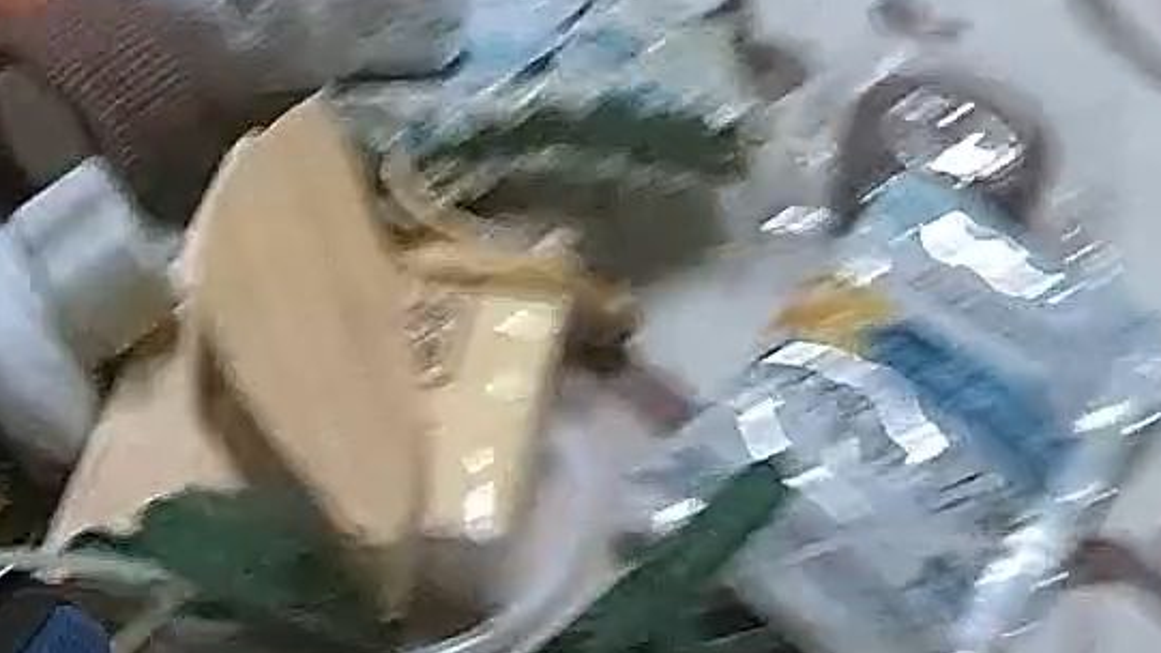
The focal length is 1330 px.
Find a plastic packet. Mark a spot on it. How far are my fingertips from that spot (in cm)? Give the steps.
Where the fingertips would meet: at (690, 591), depth ≈ 12.9 cm
Plastic packet: at (958, 398), depth ≈ 22.4 cm
Forward = object depth − fingertip depth = 22.4 − 12.9 = 9.5 cm
Right of the fingertips ≈ 4.7 cm
Down from the fingertips ≈ -0.7 cm
Straight-line distance = √(forward² + right² + down²) = √(9.5² + 4.7² + (-0.7)²) = 10.6 cm
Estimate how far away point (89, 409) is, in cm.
19.5
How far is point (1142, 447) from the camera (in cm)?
24.3
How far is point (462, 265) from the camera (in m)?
0.225
